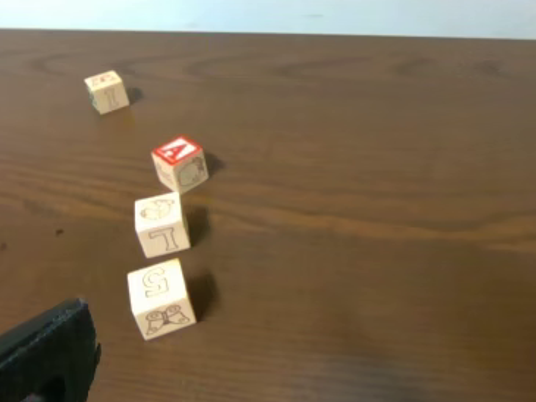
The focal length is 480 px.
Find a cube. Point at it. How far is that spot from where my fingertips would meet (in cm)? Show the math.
Where the fingertips would meet: at (317, 335), depth ≈ 9.5 cm
Cube: at (162, 308), depth ≈ 26.3 cm
Forward = object depth - fingertip depth = 26.3 - 9.5 = 16.8 cm
Right of the fingertips ≈ -8.6 cm
Down from the fingertips ≈ 4.7 cm
Distance = √(forward² + right² + down²) = √(16.8² + (-8.6)² + 4.7²) = 19.4 cm
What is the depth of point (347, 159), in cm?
40.5
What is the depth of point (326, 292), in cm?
29.9
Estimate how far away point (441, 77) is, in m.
0.514
